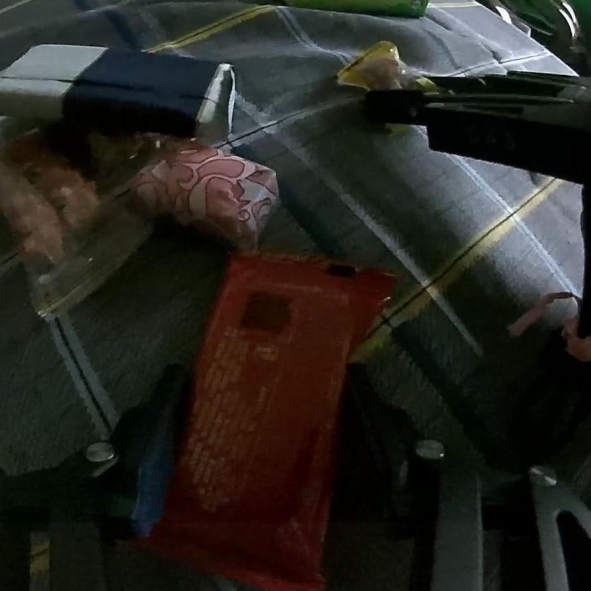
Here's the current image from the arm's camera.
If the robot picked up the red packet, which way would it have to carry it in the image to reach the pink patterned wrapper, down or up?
up
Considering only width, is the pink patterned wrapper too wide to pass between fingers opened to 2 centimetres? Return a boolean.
true
